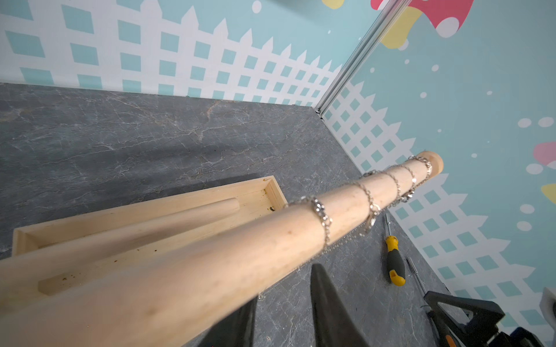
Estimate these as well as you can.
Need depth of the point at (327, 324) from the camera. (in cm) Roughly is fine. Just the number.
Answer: 6
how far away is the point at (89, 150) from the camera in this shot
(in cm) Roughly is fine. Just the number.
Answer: 27
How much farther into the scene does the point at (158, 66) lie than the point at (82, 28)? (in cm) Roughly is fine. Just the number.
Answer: 9
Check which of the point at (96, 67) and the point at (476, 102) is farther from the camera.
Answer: point at (476, 102)
